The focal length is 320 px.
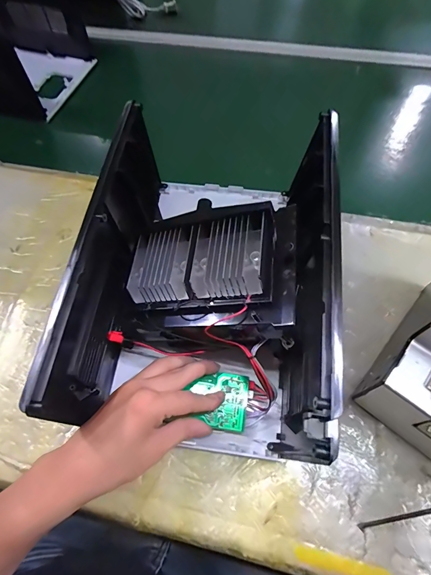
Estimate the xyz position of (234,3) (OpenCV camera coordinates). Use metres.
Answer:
(0.094, -1.421, 1.701)

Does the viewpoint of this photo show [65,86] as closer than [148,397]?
No

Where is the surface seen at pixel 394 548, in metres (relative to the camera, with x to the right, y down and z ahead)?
(0.160, 0.234, 0.282)

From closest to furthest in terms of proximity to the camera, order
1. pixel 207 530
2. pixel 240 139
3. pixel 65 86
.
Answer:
pixel 207 530 < pixel 65 86 < pixel 240 139

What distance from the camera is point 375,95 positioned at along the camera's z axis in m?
0.663

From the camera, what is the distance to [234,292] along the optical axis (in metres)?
0.288

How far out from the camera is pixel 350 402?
0.349 m

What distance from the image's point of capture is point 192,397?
0.292 metres

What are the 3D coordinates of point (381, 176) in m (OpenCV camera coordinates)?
(0.364, -0.243, 0.738)

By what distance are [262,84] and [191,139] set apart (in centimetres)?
18.5

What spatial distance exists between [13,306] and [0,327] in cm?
2.9

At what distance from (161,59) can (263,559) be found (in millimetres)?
814

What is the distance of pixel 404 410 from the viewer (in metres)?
0.313

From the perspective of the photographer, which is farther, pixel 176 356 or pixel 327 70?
pixel 327 70

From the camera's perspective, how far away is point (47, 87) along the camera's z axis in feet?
2.111

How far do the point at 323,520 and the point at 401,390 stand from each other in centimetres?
14.1

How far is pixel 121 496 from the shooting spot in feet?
0.971

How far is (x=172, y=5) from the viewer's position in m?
0.741

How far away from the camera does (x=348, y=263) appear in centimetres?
42.3

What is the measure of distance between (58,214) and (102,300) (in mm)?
218

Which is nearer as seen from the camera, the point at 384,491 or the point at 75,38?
the point at 384,491

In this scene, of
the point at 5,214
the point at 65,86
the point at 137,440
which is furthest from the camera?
the point at 65,86

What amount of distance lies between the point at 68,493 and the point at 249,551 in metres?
0.172
